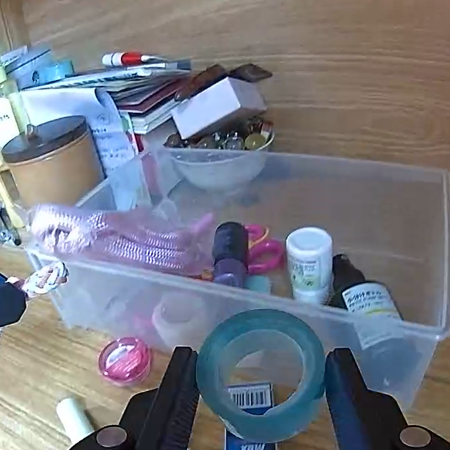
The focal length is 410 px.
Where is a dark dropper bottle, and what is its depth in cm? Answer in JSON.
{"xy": [362, 295], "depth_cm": 22.3}
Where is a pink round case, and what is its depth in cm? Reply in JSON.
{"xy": [124, 360], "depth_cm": 24.5}
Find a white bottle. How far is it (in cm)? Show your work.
Position in the image: (309, 261)
Edges: (288, 266), (332, 266)
Apparent size = 332 - 288 = 44 px
True size ≈ 2.8 cm
Depth = focal length · true size / apparent size = 410 · 2.8 / 44 = 26.1 cm
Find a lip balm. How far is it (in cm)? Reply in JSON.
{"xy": [76, 416], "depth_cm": 21.2}
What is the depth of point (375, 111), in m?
0.381
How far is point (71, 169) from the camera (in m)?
0.332
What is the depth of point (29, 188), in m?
0.326
